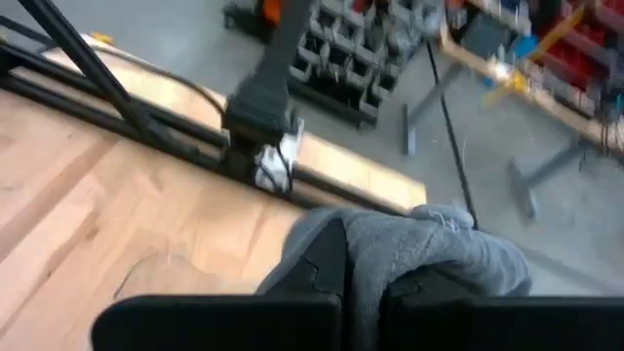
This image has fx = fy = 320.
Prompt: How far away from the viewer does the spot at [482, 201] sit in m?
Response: 2.39 metres

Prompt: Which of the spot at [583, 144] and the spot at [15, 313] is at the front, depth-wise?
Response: the spot at [15, 313]

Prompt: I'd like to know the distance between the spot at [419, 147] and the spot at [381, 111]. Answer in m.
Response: 0.44 metres

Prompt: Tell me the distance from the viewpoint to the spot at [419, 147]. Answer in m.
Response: 2.52 metres

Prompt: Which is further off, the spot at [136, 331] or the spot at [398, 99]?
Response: the spot at [398, 99]

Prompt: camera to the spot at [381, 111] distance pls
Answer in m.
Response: 2.65 metres

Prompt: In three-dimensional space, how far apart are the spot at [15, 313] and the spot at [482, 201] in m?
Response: 2.61 metres

